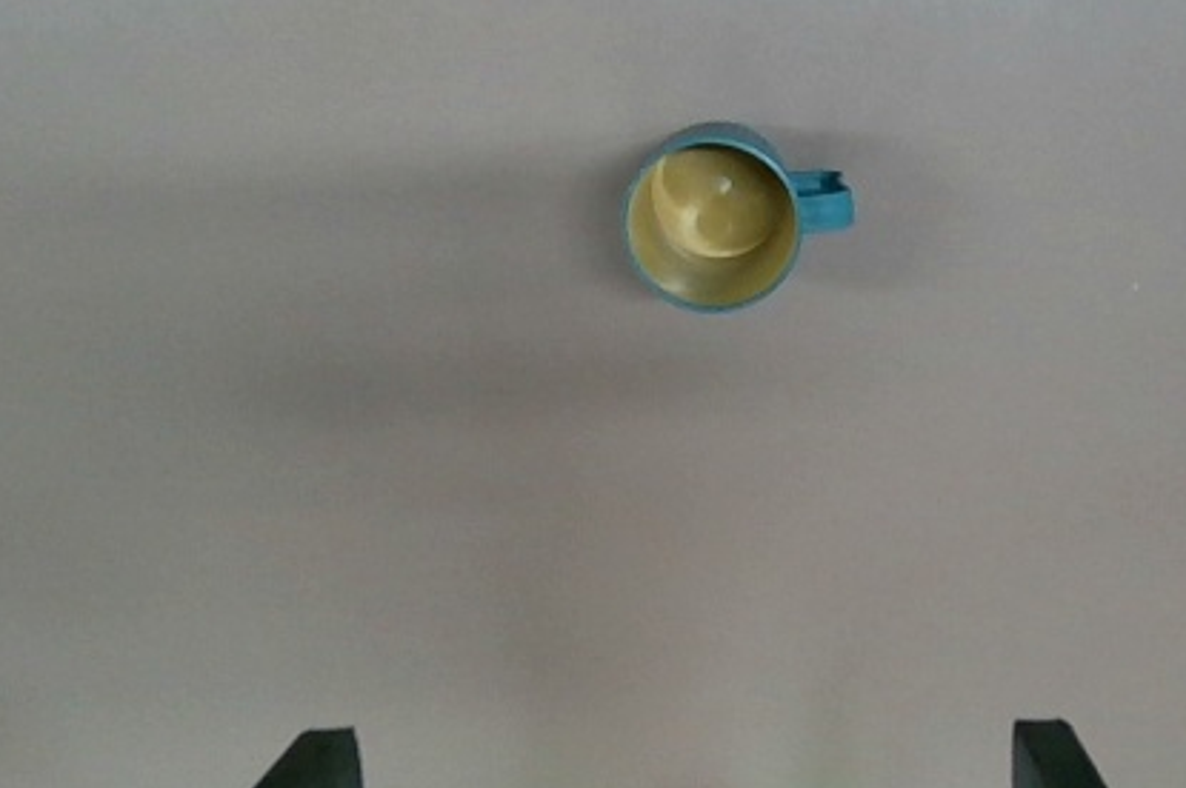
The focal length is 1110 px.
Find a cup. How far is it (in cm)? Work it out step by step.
Pixel: (718, 215)
Opposite edges: (645, 278), (782, 161)
Span in pixels = √((782 - 645)² + (278 - 161)²) = 180 px
Actual span ≈ 9.5 cm
Distance from the camera = focal length × actual span / span in pixels = 1110 × 9.5 / 180 = 58.6 cm
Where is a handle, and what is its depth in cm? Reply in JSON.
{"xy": [827, 201], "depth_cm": 51.9}
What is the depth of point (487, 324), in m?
0.619
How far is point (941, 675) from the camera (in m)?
0.683
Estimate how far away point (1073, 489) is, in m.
0.644
